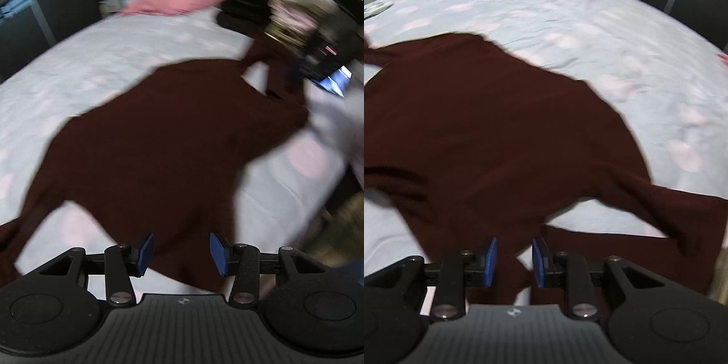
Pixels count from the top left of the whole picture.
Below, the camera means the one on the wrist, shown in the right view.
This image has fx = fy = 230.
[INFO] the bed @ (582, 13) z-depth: 63 cm
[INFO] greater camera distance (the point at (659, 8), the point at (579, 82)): The point at (659, 8)
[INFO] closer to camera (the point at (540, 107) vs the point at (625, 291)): The point at (625, 291)
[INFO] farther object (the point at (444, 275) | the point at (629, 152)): The point at (629, 152)
